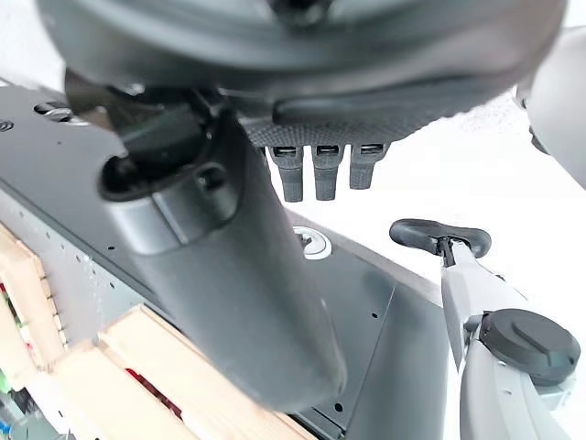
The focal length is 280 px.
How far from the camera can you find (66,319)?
66.9 cm

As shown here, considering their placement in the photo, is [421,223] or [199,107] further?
[421,223]

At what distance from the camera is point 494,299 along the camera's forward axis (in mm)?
349

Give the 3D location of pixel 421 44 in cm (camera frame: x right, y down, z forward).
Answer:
(2.2, -3.1, 4.7)

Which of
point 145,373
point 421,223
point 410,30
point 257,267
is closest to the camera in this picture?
point 410,30

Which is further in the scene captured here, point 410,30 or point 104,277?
point 104,277

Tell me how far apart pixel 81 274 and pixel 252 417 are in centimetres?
41.1

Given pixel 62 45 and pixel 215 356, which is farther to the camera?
pixel 215 356

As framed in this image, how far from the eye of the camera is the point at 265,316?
72 millimetres

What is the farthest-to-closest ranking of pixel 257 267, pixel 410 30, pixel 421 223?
pixel 421 223 → pixel 257 267 → pixel 410 30

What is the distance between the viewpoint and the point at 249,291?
2.66 inches

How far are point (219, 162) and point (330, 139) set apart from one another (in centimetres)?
4.6

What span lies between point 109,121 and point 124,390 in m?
0.427

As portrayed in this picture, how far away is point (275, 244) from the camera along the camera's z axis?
71 millimetres

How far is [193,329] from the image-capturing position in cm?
7.1

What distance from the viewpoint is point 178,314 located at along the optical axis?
7.0 cm

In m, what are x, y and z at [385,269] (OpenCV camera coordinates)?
(0.222, 0.101, 0.655)

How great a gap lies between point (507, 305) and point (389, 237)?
0.307 meters

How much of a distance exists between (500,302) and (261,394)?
371 millimetres

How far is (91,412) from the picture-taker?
33.7 cm

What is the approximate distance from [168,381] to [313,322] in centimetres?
38.7

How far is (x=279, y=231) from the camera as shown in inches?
2.86

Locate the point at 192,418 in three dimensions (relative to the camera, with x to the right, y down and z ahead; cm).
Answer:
(-12.4, 24.0, 34.9)
